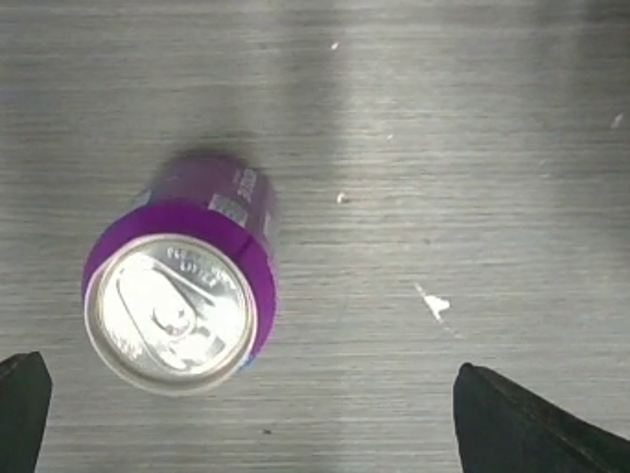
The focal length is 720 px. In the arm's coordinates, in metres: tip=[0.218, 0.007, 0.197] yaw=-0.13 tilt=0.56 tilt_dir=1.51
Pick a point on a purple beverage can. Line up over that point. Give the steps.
Purple beverage can: pixel (179, 276)
Where the gripper would land: (263, 259)
Error right in the picture ≈ -0.026 m
Error up in the picture ≈ -0.003 m
Picture right, in the arm's axes = (cos(yaw), sin(yaw)) = (cos(-0.13), sin(-0.13)) = (0.992, -0.130)
Picture up, in the arm's axes = (-sin(yaw), cos(yaw)) = (0.130, 0.992)
Move = error right × picture right + error up × picture up = -0.026 × (0.992, -0.130) + (-0.003) × (0.130, 0.992) = (-0.026, 0.000) m
New position = tip + move = (0.218, 0.007) + (-0.026, 0.000) = (0.192, 0.007) m
Distance to move = √((-0.026)² + 0.000²) = 0.026 m
Lined up before the move (within 0.02 m)? 0.026 ≥ 0.02, so no
